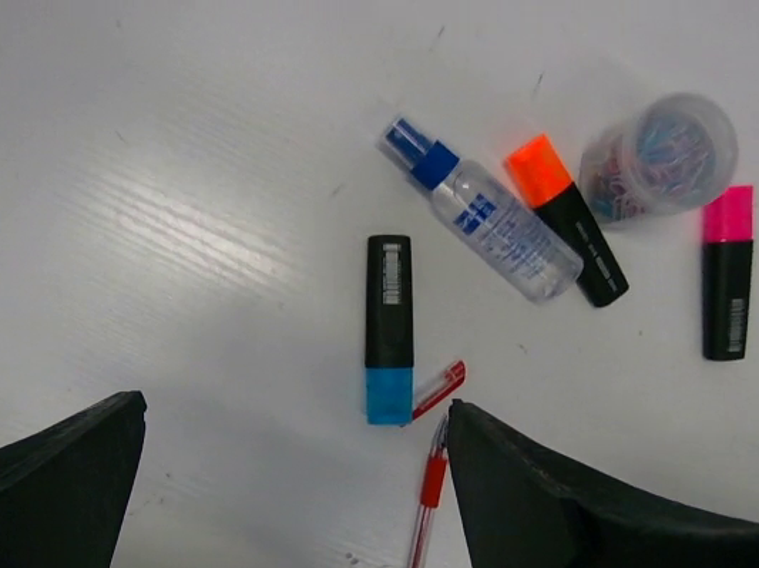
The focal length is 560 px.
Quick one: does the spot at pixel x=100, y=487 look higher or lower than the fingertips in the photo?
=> lower
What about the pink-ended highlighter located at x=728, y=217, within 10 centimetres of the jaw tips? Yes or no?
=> no
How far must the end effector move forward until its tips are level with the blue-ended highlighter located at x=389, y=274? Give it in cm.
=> around 14.0 centimetres
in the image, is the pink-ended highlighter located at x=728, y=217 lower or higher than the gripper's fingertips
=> higher
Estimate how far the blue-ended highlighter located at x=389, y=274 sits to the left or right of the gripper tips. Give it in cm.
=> 4.5 centimetres to the right
